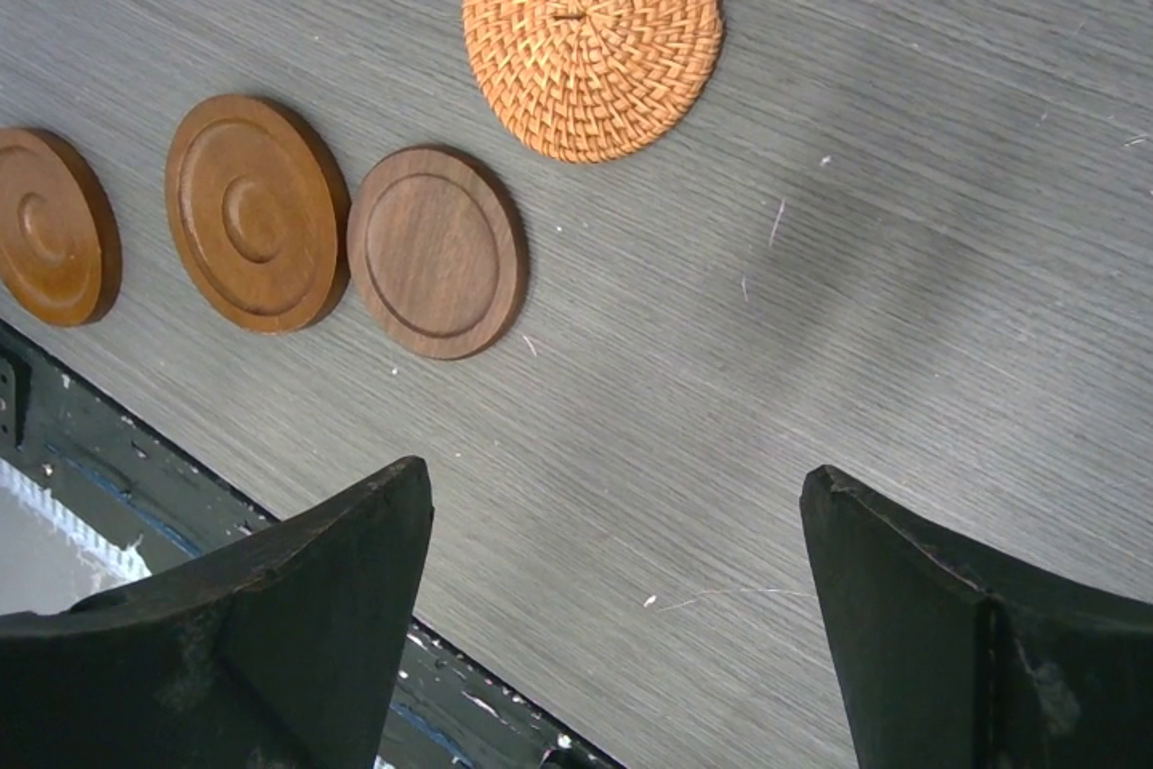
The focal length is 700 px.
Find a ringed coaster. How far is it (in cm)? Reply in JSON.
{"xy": [45, 215], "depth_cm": 38.6}
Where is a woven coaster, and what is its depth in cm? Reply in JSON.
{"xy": [593, 68], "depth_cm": 24.6}
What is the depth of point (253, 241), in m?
0.331
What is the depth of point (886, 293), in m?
0.234
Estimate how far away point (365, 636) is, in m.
0.112
